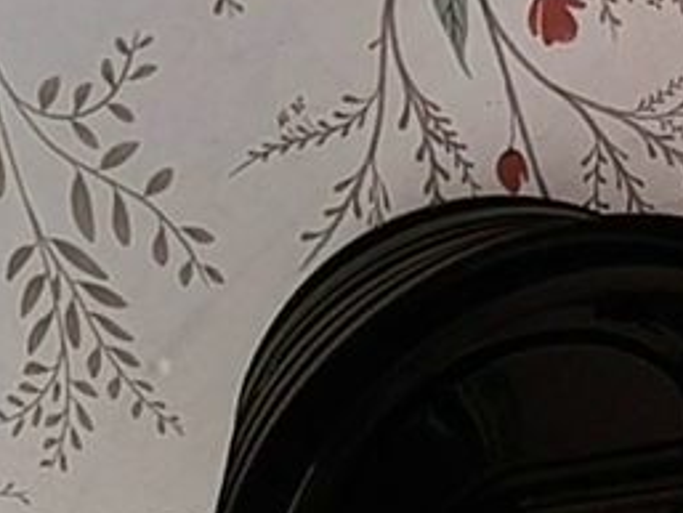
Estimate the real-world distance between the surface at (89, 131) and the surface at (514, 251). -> Roughly 4.1 inches.
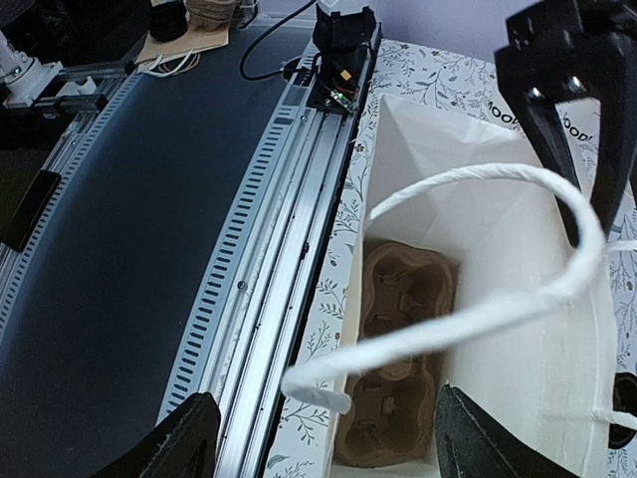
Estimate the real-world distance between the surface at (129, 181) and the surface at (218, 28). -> Roughly 16.3 inches.
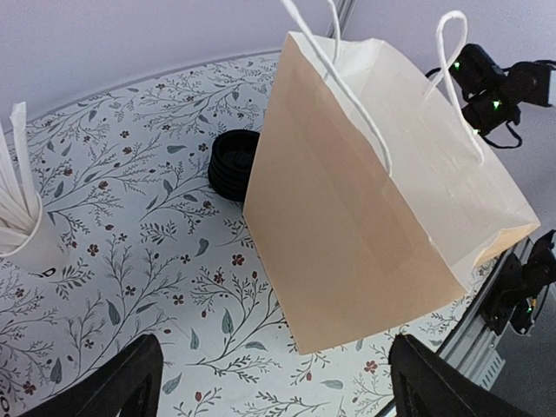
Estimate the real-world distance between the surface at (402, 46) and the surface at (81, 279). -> Roughly 32.4 inches.
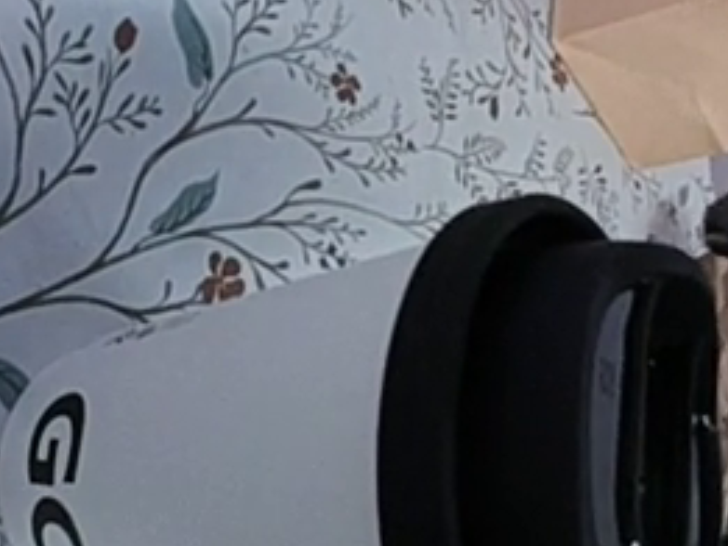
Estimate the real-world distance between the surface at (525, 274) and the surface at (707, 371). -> Roughly 1.8 inches.
